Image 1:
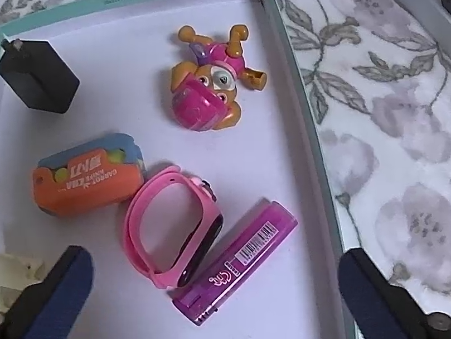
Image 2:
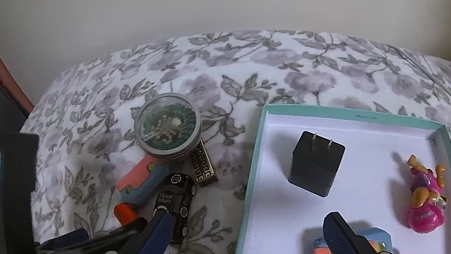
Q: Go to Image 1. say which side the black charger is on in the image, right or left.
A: Left
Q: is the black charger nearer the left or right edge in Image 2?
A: Right
